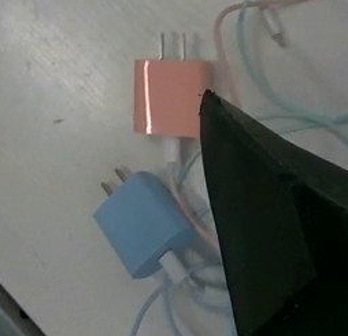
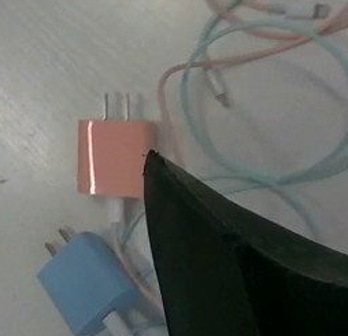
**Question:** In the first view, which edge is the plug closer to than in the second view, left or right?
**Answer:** right

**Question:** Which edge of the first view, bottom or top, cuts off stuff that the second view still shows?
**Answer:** top

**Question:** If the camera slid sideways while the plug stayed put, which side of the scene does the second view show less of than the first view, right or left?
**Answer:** left

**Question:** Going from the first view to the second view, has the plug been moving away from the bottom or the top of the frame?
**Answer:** the top

